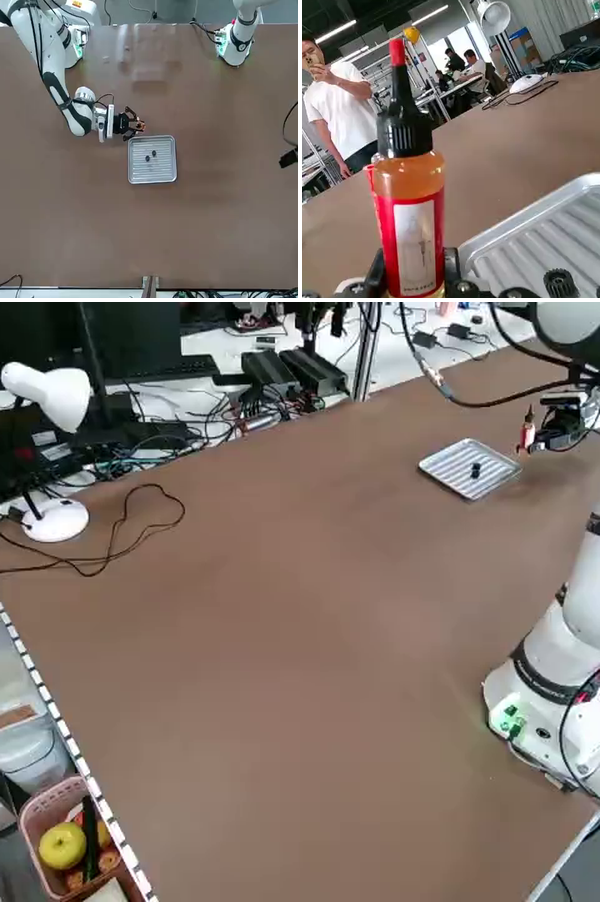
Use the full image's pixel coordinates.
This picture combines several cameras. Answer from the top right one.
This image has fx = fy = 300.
Which one is less deep in the scene, the person located at (339, 105) or the worktop located at (535, 139)? Answer in a sentence.
=> I'd say the worktop.
Which one is less deep in the scene, the surface at (356, 158) or the oil bottle located at (407, 201)? Answer in a sentence.
=> I'd say the oil bottle located at (407, 201).
Which one is less deep in the scene, the surface at (503, 46) or the surface at (577, 266)? Answer in a sentence.
=> I'd say the surface at (577, 266).
Which one is less deep in the scene, the surface at (575, 196) or the surface at (431, 170)? Answer in a sentence.
=> I'd say the surface at (431, 170).
Which one is less deep in the scene, the surface at (454, 259) or the surface at (343, 273)? Answer in a sentence.
=> I'd say the surface at (454, 259).
Judging from the image, how far is the worktop located at (535, 139) from the person located at (339, 105)? Measure in centimetres. Tell me briefly.
=> About 163.8 centimeters, straight-line.
What's the length of the vector from the surface at (356, 158) to the oil bottle located at (407, 201)? Measure in centimetres. Tell me briefly.
=> approx 195.9 centimeters
